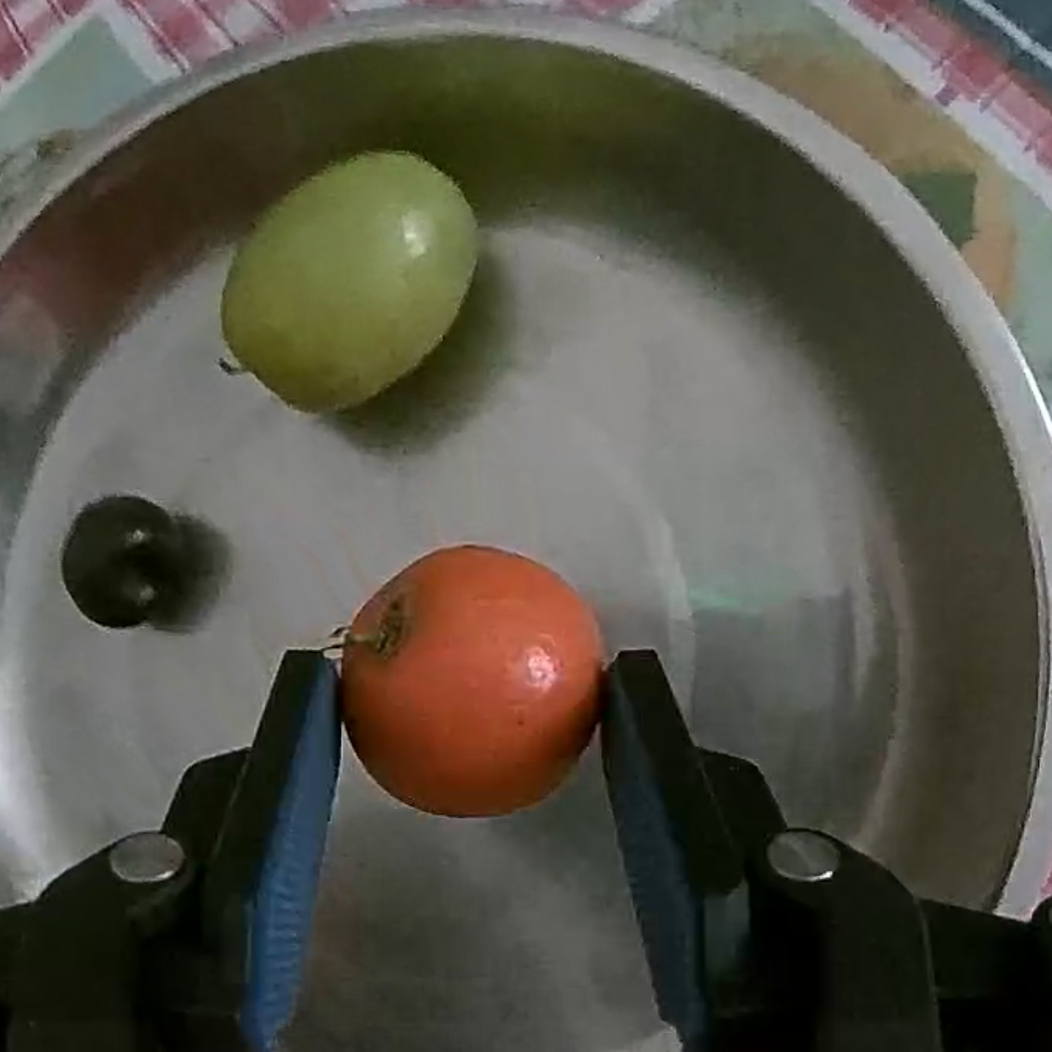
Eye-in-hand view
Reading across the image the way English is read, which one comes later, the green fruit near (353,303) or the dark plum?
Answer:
the green fruit
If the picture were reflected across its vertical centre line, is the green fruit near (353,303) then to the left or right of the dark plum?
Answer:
left
